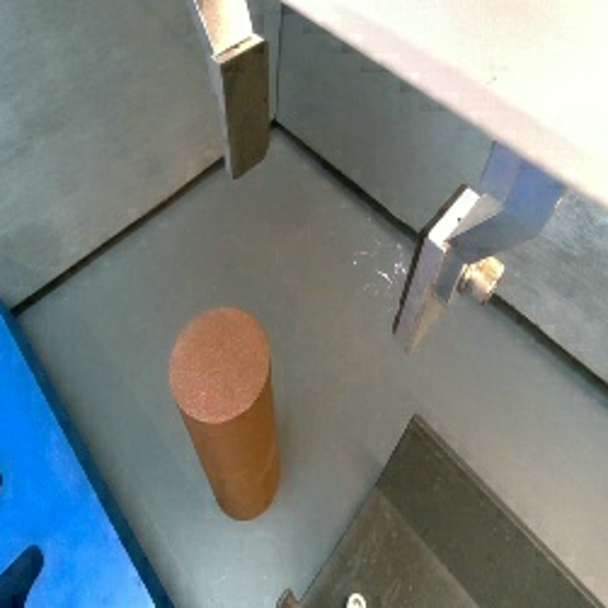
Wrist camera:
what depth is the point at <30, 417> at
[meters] Looks like 0.190 meters.
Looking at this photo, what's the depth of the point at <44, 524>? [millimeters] 166 millimeters.
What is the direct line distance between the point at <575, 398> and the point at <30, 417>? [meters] Roughly 0.331 meters.
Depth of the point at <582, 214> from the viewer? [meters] Maybe 0.252 meters.
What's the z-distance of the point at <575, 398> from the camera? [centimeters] Close to 25.8 centimeters.
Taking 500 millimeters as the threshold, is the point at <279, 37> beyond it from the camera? no
